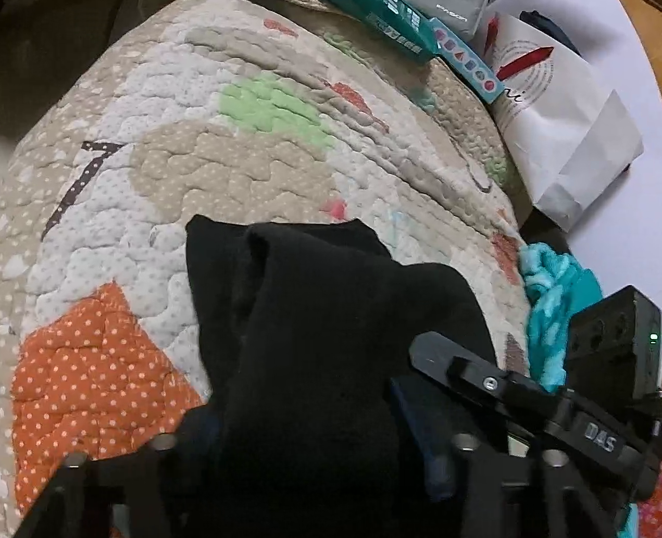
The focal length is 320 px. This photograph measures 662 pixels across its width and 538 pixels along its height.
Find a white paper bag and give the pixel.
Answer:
[566,121]

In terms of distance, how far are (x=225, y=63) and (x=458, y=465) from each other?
278 millimetres

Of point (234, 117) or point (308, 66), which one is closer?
point (234, 117)

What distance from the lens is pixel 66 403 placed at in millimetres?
77

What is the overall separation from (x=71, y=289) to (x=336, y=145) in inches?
8.45

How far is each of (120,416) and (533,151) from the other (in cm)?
71.2

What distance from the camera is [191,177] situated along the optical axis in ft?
0.485

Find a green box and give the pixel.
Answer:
[384,12]

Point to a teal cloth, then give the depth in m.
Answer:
[550,304], 0.389 m

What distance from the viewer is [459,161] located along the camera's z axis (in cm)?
45.6

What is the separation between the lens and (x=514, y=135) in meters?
0.546

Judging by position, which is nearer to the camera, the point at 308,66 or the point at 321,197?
the point at 321,197

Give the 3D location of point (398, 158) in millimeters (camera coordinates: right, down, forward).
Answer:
(66, -108, 295)

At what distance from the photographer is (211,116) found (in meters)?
0.173

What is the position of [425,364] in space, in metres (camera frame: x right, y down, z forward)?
(0.039, 0.039, 0.125)

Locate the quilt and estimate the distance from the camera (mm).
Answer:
[117, 204], 120 mm

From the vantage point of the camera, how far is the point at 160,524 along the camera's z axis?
41mm

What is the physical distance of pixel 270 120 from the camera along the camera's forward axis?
0.205 m

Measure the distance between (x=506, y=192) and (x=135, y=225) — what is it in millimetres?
718

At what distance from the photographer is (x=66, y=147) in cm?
11.8

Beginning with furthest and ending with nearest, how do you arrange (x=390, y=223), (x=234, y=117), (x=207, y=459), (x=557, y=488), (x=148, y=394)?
1. (x=390, y=223)
2. (x=234, y=117)
3. (x=148, y=394)
4. (x=207, y=459)
5. (x=557, y=488)
